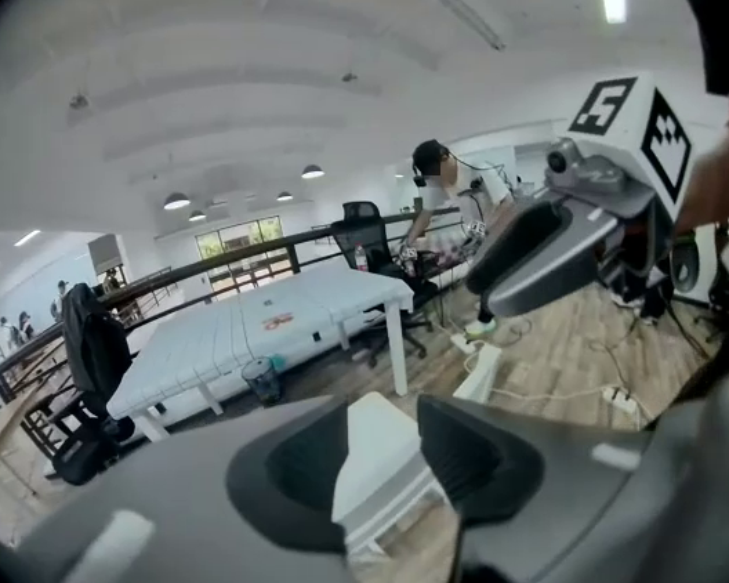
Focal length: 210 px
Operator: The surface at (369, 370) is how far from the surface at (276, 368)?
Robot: approximately 0.7 m
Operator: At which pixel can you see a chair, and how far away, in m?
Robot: (363, 234), 1.5 m
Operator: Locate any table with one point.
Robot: (264, 333)
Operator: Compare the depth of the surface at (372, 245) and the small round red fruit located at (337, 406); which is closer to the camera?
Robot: I can't tell, because I don't see any small round red fruit.
